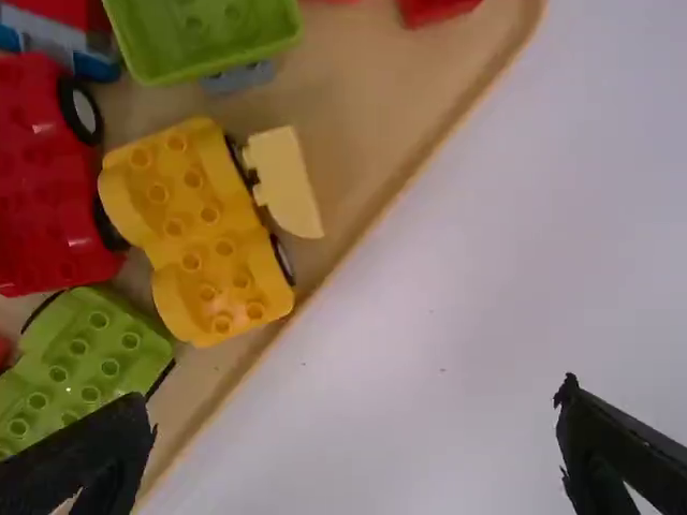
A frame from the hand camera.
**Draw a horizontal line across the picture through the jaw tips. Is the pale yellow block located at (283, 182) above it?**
Yes

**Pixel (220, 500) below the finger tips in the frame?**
Yes

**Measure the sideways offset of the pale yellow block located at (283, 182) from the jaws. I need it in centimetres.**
Left 2.9 centimetres

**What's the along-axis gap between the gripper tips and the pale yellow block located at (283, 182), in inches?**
4.0 inches

